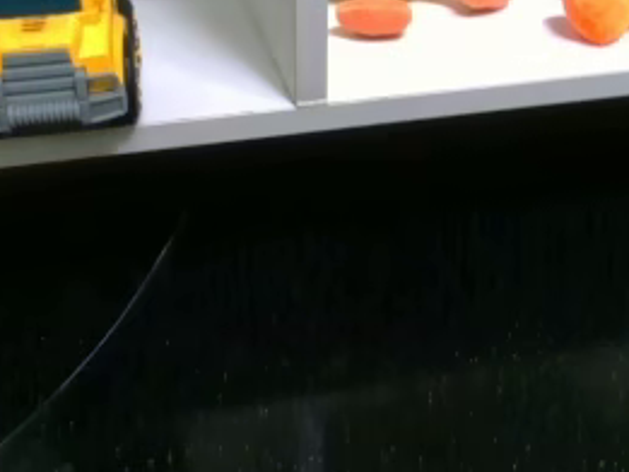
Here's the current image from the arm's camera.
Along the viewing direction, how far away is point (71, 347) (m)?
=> 0.330 m
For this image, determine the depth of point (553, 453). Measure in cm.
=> 29.2 cm
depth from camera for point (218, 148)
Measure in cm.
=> 45.2 cm
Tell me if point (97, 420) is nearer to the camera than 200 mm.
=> no
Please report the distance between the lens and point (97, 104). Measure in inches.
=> 10.0 in
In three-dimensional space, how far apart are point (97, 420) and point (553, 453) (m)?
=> 0.168 m
